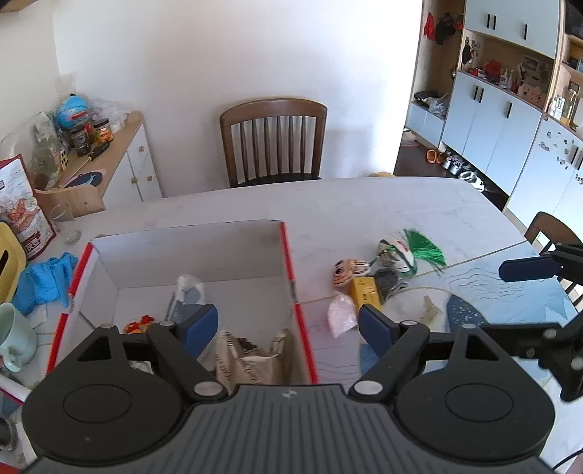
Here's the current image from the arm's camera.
real distance the green tassel at (423, 252) to the dark pouch at (386, 281)	0.130 m
direct distance the grey-white pouch at (186, 295)–the small white packet at (341, 315)	0.200 m
camera range to the tiger-face toy at (348, 270)	0.390 m
